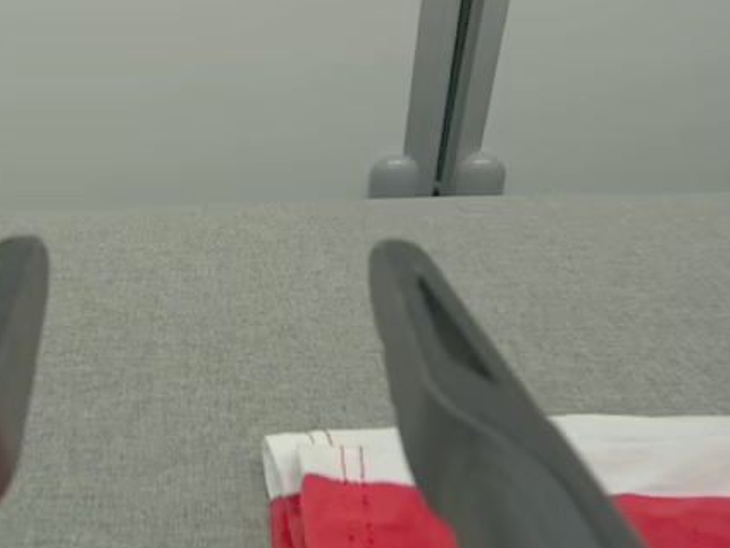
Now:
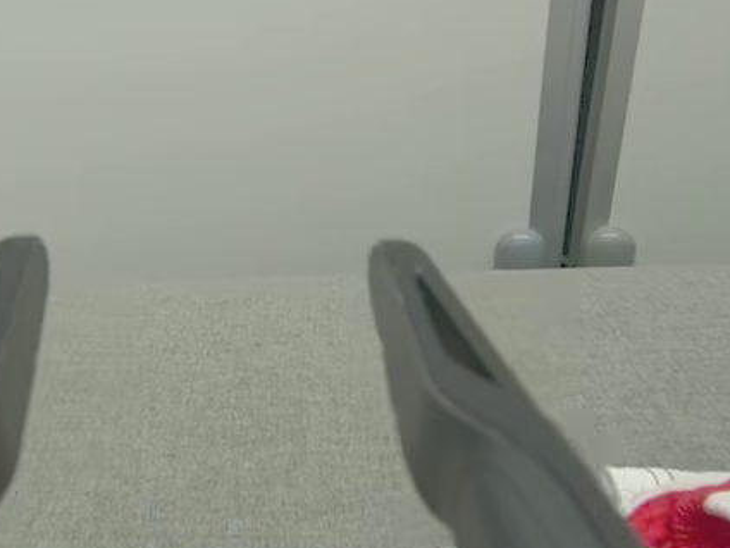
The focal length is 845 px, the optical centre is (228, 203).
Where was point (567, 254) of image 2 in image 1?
[439, 180]
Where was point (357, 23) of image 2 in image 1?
out of view
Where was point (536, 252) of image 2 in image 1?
[410, 178]
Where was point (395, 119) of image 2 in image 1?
[272, 40]
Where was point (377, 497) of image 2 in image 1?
[223, 446]
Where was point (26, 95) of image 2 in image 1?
out of view
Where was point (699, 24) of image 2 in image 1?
out of view
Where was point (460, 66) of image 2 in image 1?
out of view
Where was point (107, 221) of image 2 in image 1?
out of view
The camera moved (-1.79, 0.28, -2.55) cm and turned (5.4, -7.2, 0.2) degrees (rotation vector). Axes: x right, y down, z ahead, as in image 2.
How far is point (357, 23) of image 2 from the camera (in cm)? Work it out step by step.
Same point in image 1: out of view, so can't triangulate
Depth ≈ 63.0 cm
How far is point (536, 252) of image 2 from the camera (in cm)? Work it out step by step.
Same point in image 1: (410, 178)
Lens distortion: small
With the camera's turn undone = (410, 178) rotated by (-5.4, 7.2, -0.2) degrees = (525, 258)
Parallax in x = 525 − 536 = -11 px
Pixels from centre = 525 − 228 = 297 px
Depth = (focal length × move right − pixels from centre × move ahead) / parallax = (845 × (-1.79) − 297 × (-2.55)) / (-11) = (-1512.55 − (-757.35)) / (-11) = -755.2 / (-11) = 68.7 cm
